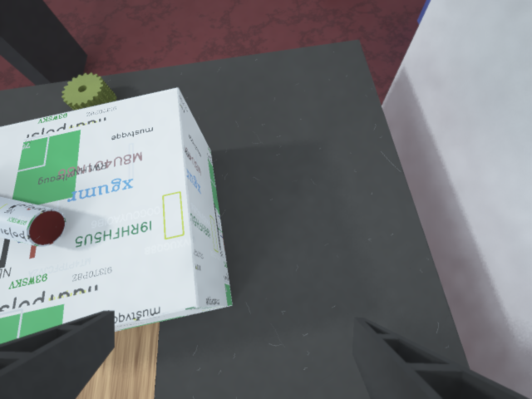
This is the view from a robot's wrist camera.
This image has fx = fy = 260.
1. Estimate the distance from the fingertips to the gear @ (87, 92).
about 0.259m
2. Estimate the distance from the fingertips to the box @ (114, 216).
about 0.086m
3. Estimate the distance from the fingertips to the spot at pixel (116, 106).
about 0.148m
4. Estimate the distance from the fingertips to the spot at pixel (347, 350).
about 0.108m
